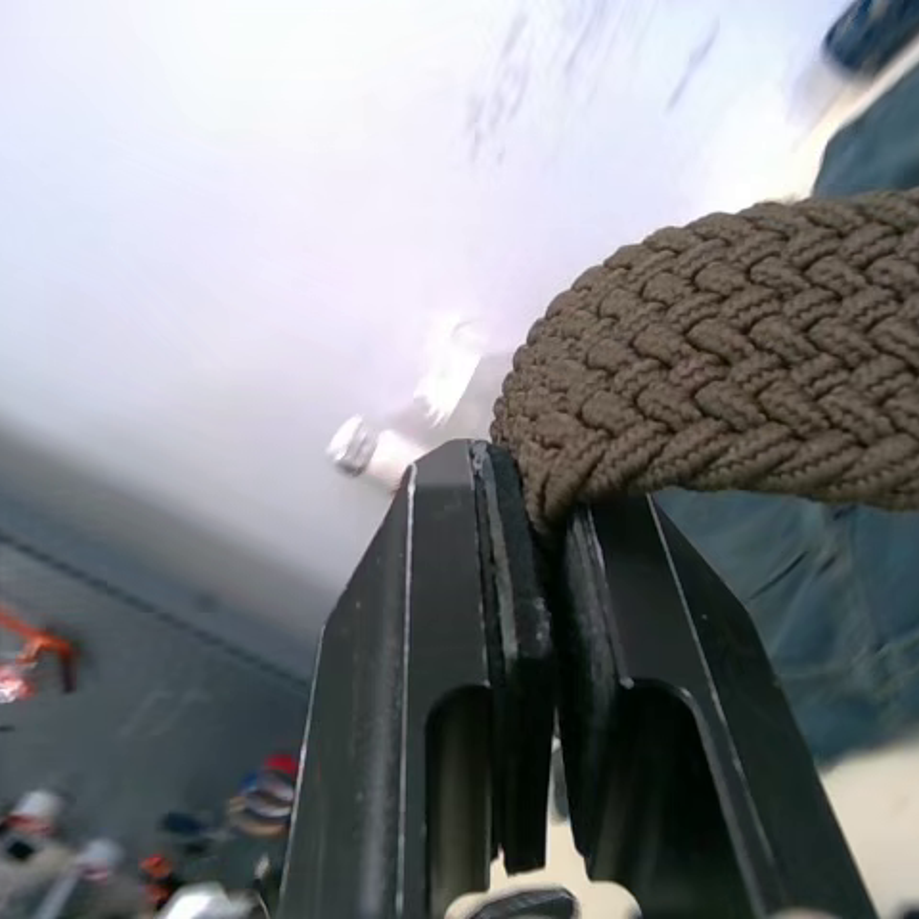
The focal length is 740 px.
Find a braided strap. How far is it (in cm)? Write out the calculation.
Pixel: (872, 349)
Edges: (789, 205), (789, 493)
Size in pixels = 493 - 205 = 288 px
True size: about 2.8 cm
Distance = focal length * true size / size in pixels = 740 * 2.8 / 288 = 7.2 cm
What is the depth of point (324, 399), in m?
0.88
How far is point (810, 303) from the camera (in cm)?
6.8
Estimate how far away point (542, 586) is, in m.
0.07
